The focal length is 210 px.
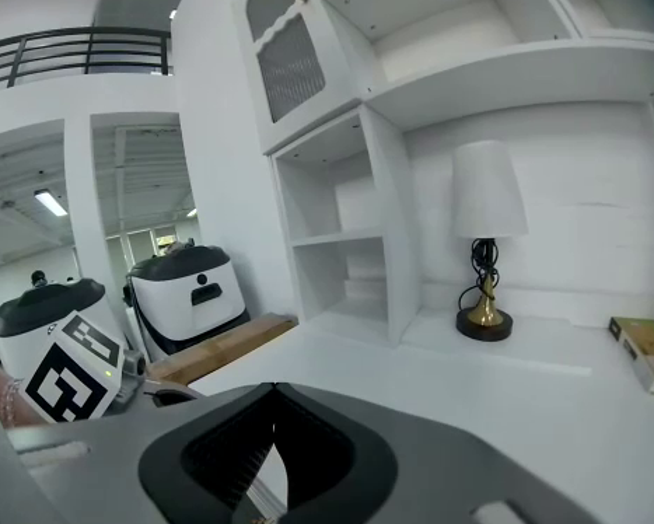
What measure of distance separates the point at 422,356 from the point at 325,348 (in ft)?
0.707

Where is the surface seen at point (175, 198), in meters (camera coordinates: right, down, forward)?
(-2.893, -1.340, 3.412)

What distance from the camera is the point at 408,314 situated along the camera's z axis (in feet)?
1.654

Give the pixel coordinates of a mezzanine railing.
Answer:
(45, 53)

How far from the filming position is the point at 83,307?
418mm

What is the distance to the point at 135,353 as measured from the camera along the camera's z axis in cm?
13.4

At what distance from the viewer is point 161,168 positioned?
98.57 inches

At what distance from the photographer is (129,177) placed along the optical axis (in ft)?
7.302

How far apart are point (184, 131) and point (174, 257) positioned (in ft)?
4.309

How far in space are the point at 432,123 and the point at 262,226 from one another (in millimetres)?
806

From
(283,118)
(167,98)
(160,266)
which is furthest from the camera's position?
(167,98)

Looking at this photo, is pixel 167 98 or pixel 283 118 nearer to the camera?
pixel 283 118

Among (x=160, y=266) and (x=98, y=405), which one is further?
(x=160, y=266)

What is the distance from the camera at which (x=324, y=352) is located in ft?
1.529

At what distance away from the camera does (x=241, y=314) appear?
3.464ft

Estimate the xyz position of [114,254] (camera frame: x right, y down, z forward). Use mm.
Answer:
(-4296, -272, 2980)

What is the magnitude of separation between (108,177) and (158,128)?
60.01 inches

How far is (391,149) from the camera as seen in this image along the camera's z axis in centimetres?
44.9
